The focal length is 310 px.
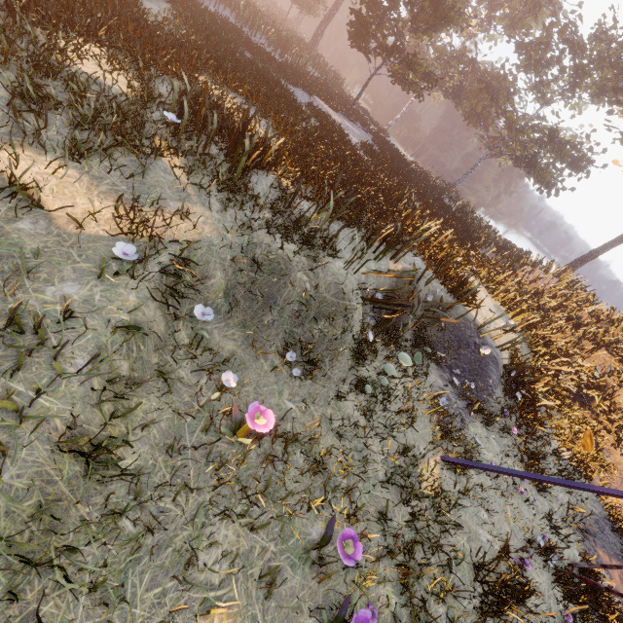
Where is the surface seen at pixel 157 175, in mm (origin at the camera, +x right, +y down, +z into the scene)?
(-2508, -2207, 5062)

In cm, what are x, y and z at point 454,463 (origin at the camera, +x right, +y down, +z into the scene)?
(292, 312, 638)

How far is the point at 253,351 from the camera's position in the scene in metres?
5.37

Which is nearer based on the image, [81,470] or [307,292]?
[81,470]

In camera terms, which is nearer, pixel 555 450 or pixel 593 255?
pixel 555 450

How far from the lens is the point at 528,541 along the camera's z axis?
6422mm

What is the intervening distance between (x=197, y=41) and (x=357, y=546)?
14336 mm

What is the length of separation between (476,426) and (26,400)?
9065mm

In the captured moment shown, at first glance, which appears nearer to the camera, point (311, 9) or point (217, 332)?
point (217, 332)

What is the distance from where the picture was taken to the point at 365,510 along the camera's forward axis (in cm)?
472

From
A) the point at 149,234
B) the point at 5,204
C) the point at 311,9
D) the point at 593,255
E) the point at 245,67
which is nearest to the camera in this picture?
the point at 5,204

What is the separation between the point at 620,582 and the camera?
7.70m

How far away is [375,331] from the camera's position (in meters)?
8.34

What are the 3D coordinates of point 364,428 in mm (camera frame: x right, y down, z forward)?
(935, 2067, 5488)

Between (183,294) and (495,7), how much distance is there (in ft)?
149

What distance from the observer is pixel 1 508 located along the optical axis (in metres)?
2.03

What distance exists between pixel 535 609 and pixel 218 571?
19.8ft

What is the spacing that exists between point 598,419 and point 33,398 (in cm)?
1957

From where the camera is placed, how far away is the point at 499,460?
25.7 feet

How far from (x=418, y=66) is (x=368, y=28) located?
366cm

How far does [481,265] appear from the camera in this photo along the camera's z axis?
15867 millimetres

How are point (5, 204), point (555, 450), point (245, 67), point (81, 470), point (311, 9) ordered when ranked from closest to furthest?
point (81, 470), point (5, 204), point (555, 450), point (245, 67), point (311, 9)

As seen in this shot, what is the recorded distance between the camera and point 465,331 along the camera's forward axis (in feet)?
31.8
